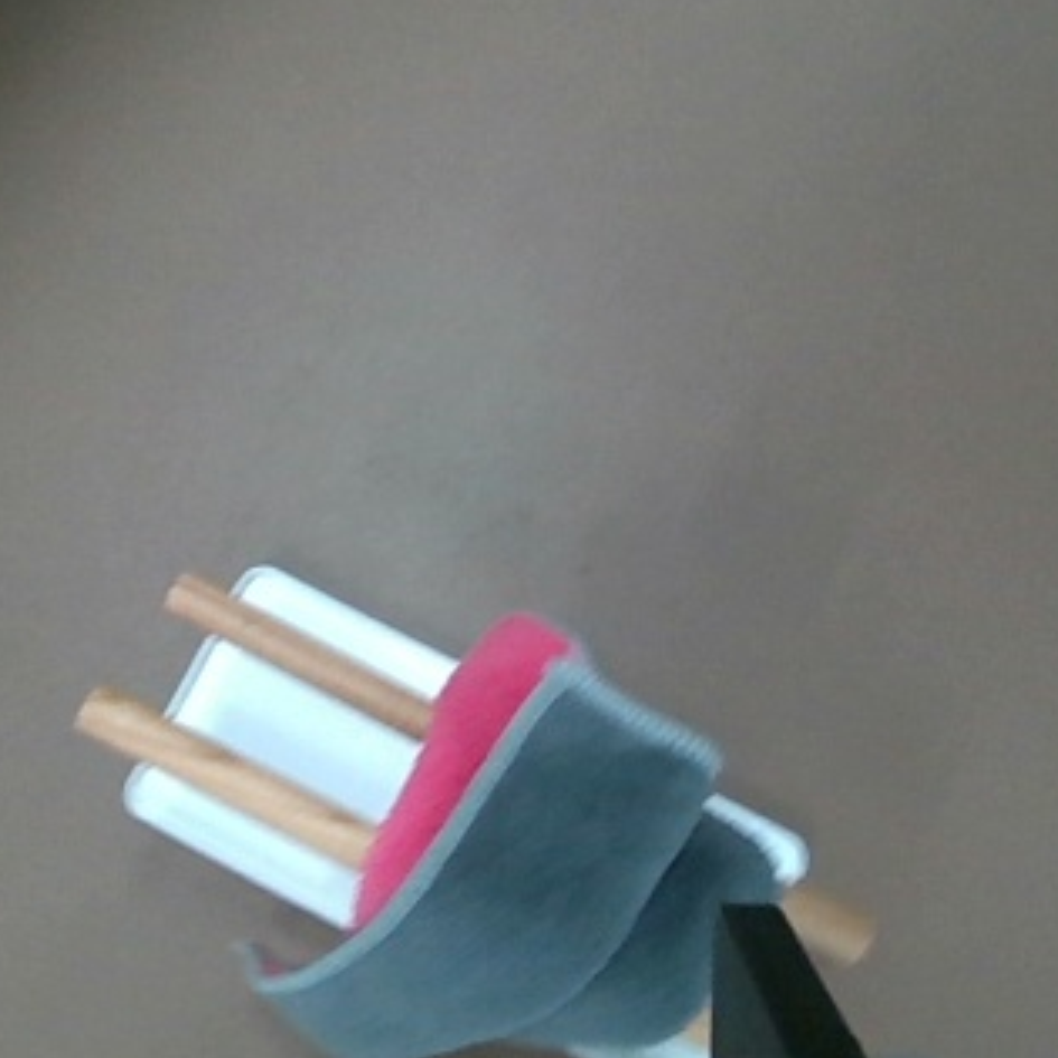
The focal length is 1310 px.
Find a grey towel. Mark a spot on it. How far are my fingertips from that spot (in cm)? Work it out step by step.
Where the fingertips would meet: at (335, 923), depth ~ 16.4 cm
Grey towel: at (552, 918), depth ~ 35.3 cm
Ahead = object depth - fingertip depth = 35.3 - 16.4 = 18.9 cm
Right of the fingertips ~ 4.7 cm
Down from the fingertips ~ 7.0 cm
Total distance = sqrt(ahead**2 + right**2 + down**2) = sqrt(18.9**2 + 4.7**2 + 7.0**2) = 20.7 cm
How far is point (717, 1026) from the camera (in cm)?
14.7
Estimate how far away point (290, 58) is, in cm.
57.0
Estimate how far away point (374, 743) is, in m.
0.494
